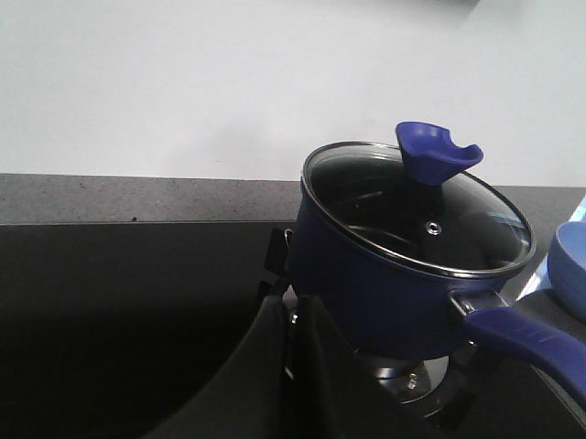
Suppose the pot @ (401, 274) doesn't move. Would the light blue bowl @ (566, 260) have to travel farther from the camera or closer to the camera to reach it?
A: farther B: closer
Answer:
B: closer
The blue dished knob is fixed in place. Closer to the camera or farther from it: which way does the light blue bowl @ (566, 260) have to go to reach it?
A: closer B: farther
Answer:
A: closer
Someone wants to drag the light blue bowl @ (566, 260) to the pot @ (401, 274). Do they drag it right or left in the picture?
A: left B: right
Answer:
A: left
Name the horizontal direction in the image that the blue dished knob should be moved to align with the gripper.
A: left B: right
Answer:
A: left
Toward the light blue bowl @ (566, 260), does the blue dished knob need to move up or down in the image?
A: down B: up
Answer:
A: down
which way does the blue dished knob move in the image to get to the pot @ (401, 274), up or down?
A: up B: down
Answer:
B: down
